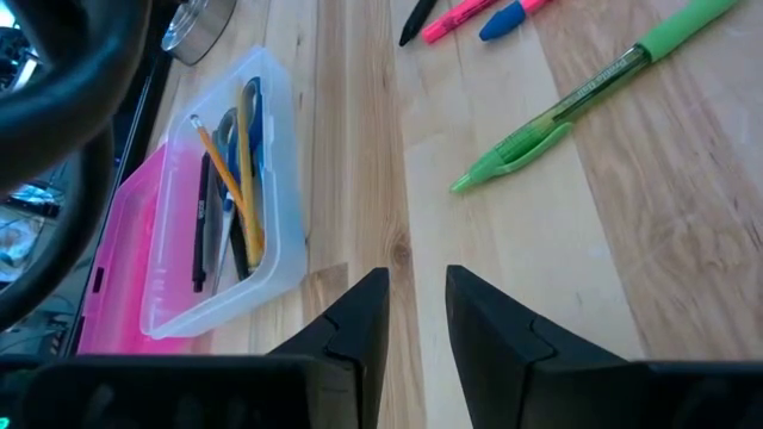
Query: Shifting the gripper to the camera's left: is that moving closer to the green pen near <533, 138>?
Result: No.
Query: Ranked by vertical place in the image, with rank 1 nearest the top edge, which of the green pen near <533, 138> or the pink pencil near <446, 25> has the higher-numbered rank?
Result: The green pen.
